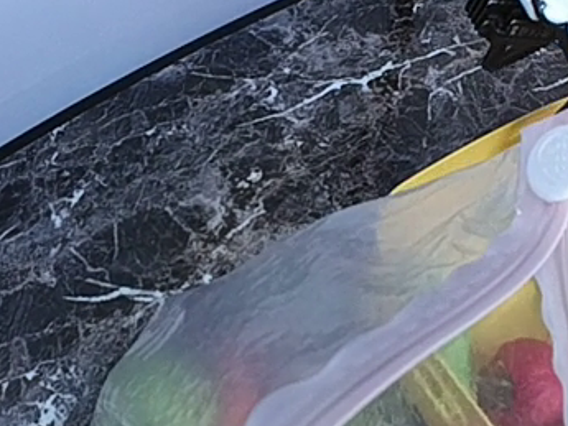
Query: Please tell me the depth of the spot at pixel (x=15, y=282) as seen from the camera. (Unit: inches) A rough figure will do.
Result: 17 in.
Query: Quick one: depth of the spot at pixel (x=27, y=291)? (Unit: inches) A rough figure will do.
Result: 16 in.
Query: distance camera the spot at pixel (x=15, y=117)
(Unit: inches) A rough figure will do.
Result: 20 in.
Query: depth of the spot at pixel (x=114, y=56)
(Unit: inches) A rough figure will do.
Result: 22 in.
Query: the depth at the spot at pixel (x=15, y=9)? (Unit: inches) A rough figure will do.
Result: 17 in.
